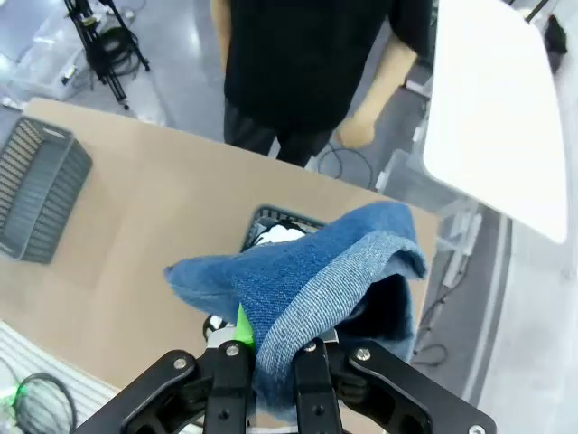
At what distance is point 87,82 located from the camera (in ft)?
5.59

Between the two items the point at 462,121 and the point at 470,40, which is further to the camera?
the point at 470,40

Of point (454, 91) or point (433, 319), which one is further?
point (433, 319)

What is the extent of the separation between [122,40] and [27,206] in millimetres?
1720

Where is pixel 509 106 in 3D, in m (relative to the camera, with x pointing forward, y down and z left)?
(0.891, -0.407, -0.763)

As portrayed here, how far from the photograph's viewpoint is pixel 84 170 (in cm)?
65.7

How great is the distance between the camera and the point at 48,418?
24.96 inches

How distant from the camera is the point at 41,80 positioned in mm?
1556

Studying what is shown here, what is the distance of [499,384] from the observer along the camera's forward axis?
1.33 meters

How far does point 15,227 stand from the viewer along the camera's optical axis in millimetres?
623

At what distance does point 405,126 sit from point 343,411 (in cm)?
168.6

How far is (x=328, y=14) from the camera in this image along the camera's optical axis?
49.2 cm

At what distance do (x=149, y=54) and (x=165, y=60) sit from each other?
139 millimetres

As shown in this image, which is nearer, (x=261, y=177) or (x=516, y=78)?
(x=261, y=177)

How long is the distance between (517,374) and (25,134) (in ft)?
7.08

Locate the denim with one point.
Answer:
[307,290]

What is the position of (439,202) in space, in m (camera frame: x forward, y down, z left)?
(1.641, -0.122, -0.818)

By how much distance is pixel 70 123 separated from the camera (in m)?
0.70
